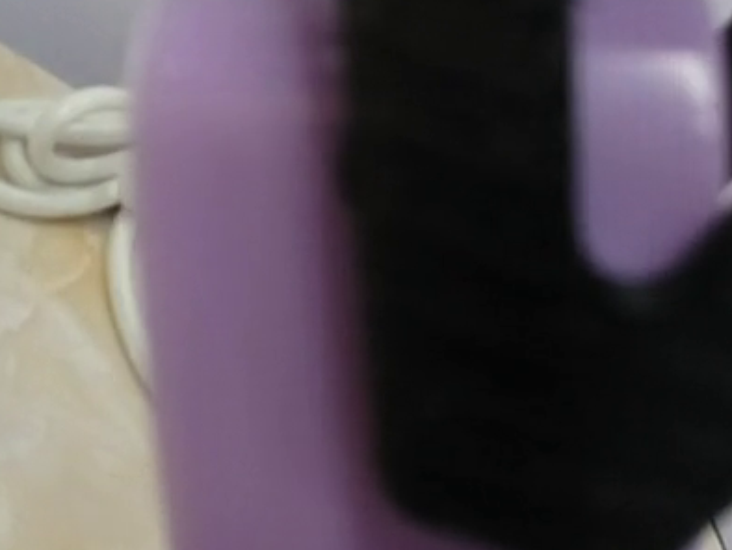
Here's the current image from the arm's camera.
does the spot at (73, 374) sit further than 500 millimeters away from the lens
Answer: No
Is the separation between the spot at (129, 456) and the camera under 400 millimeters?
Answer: Yes
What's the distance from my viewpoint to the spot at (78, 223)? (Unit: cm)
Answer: 28.6 centimeters
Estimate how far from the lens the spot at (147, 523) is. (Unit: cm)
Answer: 22.8 centimeters
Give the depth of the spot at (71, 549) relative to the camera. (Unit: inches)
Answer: 8.1 inches
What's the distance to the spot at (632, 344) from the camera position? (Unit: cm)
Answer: 3.9 centimeters
